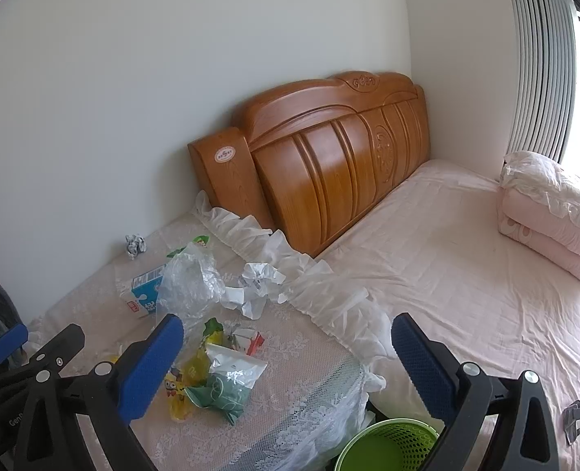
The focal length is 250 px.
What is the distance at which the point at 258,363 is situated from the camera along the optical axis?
0.31 metres

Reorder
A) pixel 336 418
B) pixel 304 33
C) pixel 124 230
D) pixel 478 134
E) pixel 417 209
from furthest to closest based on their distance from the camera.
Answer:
pixel 478 134
pixel 417 209
pixel 304 33
pixel 124 230
pixel 336 418

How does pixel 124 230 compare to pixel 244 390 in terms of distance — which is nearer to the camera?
pixel 244 390

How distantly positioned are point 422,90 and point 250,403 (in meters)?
1.78

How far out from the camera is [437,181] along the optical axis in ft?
4.02

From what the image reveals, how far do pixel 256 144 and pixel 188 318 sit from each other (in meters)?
0.51

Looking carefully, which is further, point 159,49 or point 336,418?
point 159,49

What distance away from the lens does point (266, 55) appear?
0.65 metres

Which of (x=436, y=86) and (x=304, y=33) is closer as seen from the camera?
(x=304, y=33)

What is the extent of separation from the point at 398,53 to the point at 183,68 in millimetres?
1263

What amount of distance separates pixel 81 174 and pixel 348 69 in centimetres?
105.6

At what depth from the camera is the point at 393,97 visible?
1.05 m

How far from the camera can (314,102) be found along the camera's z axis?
0.75 metres

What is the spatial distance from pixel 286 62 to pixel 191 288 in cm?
77.7

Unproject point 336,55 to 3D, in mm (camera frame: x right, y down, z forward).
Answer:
(190, -743, 826)

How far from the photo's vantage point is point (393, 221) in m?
1.01

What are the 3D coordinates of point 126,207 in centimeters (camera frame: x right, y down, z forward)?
(-43.1, -7.8, 56.3)

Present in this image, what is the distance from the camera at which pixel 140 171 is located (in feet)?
1.82

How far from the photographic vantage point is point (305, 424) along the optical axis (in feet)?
0.85

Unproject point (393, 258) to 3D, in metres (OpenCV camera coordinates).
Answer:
(0.374, 0.081, 0.855)

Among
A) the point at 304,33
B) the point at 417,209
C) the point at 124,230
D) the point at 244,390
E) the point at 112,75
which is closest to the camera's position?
the point at 244,390

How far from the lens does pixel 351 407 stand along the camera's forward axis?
350mm

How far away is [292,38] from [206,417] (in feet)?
3.36
